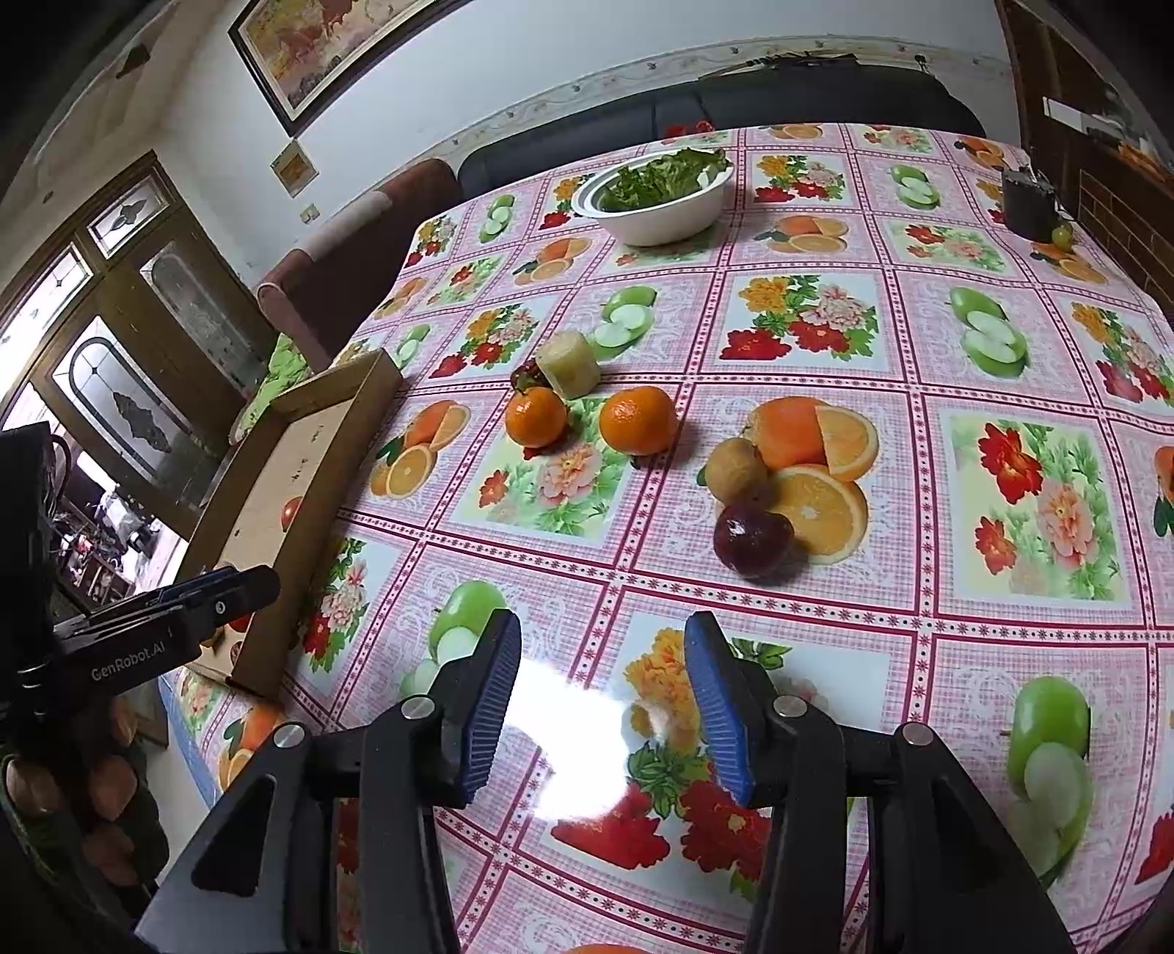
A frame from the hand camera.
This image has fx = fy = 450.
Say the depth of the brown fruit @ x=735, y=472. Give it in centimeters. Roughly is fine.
Somewhere near 17 cm.
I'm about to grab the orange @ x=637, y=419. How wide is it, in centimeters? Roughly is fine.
Close to 4 cm.
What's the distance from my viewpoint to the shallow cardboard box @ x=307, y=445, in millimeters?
375 mm, roughly.
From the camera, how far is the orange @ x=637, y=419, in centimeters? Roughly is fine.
Around 20 cm.
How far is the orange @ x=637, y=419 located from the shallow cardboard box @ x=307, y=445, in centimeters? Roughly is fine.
Around 35 cm, point to point.
